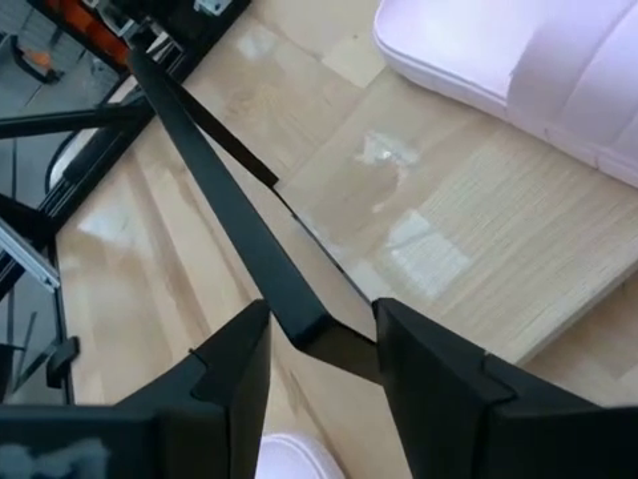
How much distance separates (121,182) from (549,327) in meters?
0.532

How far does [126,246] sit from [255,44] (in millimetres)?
289

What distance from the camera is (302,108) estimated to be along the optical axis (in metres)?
0.420

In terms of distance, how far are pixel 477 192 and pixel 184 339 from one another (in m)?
0.270

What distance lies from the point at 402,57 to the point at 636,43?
126 mm

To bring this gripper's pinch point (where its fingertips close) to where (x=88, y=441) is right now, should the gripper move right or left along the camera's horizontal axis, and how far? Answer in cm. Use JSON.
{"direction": "left", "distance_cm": 1.9}

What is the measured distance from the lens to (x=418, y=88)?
0.289 metres

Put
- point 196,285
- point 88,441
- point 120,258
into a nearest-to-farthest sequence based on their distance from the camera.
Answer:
point 88,441 < point 196,285 < point 120,258

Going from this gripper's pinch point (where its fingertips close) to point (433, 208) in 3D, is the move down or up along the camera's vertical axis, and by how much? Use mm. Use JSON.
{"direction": "up", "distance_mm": 37}

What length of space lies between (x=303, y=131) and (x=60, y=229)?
429 mm

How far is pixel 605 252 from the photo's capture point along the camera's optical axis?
0.638 feet

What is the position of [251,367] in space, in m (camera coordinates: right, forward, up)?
(-0.012, 0.072, -0.022)

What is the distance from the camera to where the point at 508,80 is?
0.739 feet

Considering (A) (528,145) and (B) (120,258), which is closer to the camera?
(A) (528,145)

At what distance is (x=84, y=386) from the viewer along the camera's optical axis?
41.9cm

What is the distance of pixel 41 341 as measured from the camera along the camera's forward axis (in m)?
0.503

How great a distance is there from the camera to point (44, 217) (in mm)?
598

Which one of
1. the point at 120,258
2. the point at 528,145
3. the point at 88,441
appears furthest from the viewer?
the point at 120,258

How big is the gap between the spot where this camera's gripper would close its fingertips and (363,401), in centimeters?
17.9

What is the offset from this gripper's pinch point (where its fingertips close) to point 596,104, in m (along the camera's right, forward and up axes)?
(0.111, 0.074, 0.074)

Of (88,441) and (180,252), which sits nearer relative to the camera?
(88,441)

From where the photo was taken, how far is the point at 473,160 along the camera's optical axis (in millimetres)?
247

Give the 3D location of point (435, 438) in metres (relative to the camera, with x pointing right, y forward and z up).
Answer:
(0.020, 0.074, -0.034)

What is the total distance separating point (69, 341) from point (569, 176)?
19.37 inches

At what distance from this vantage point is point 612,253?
0.193m

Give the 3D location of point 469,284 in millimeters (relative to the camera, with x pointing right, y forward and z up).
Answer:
(73, 216, -22)

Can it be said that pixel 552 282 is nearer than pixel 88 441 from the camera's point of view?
No
